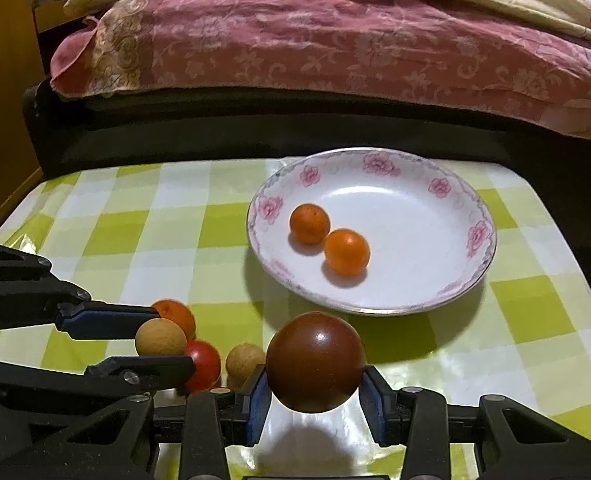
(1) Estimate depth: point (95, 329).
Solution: 15.6 cm
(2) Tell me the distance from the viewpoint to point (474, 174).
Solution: 34.8 cm
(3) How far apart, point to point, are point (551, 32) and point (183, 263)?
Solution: 44.2 cm
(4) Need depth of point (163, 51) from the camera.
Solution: 34.1 cm
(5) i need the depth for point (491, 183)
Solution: 33.7 cm
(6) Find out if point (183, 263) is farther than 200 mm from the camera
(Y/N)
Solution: Y
